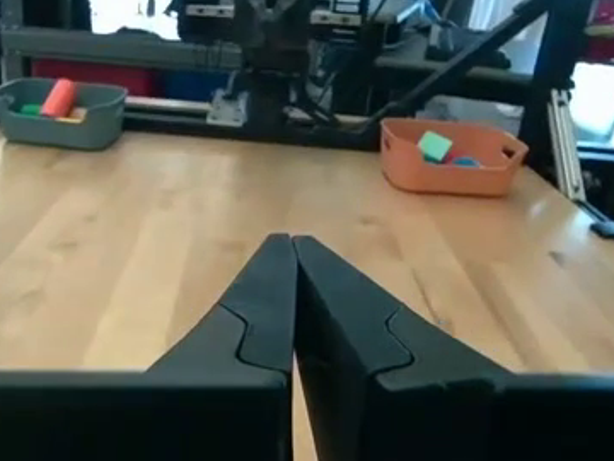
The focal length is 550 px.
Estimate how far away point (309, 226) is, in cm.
53.0
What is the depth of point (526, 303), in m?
0.43
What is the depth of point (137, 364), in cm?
33.7
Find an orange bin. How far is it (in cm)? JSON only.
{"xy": [490, 144], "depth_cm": 68.8}
